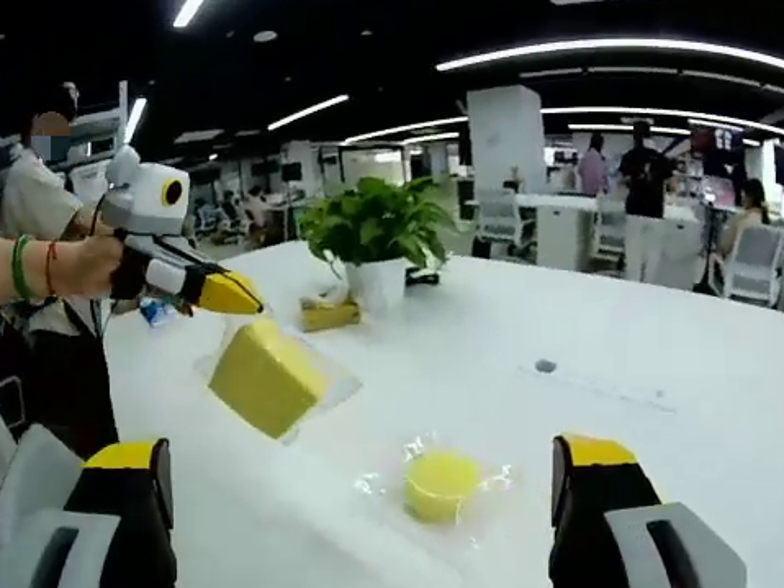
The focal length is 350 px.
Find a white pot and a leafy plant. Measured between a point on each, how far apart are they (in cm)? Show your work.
White pot: pixel (378, 284), depth: about 80.9 cm
Leafy plant: pixel (378, 221), depth: about 75.4 cm
Gap in the image plane: about 13.7 cm
Depth gap = 80.9 - 75.4 = 5.5 cm
Total distance = sqrt(gap in the image plane^2 + depth gap^2) = sqrt(13.7^2 + 5.5^2) = 14.8 cm
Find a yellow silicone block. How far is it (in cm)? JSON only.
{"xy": [269, 379], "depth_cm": 26.5}
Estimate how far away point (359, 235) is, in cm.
76.8
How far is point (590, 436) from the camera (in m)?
0.35
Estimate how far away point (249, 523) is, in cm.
30.3
